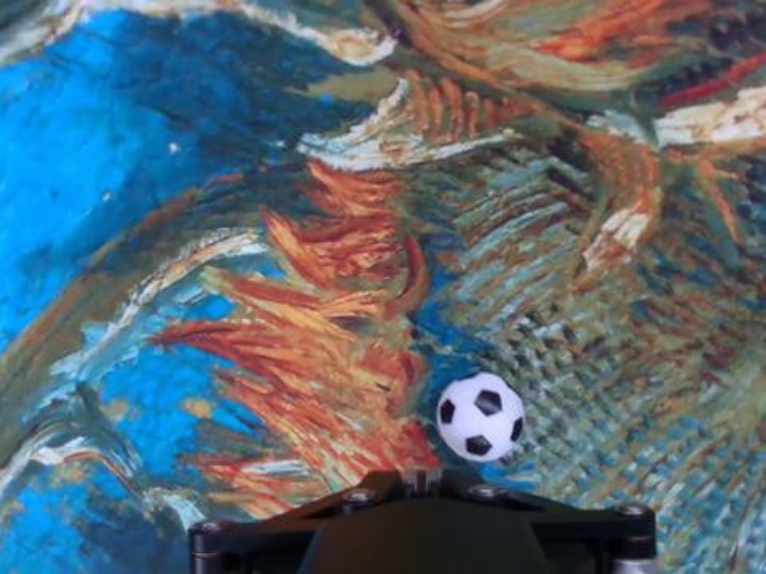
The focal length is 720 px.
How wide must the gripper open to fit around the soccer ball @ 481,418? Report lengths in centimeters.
Approximately 3.4 centimeters.
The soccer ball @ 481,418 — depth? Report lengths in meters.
0.276 meters from the camera.
